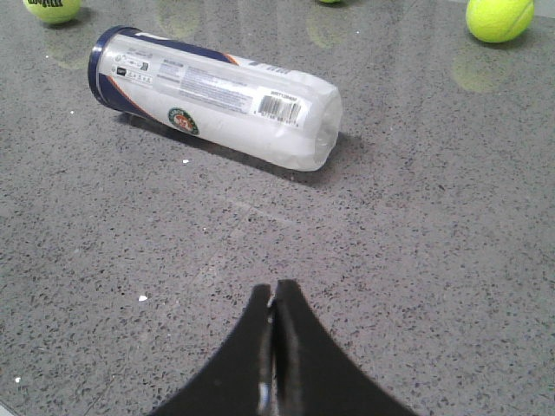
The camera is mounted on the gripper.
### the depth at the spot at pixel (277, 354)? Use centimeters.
10

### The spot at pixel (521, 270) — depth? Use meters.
0.28

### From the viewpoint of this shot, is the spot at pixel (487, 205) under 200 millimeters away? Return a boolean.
false

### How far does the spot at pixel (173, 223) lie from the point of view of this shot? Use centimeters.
32

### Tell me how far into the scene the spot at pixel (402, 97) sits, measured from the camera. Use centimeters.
42

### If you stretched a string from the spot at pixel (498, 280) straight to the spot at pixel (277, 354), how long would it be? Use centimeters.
23

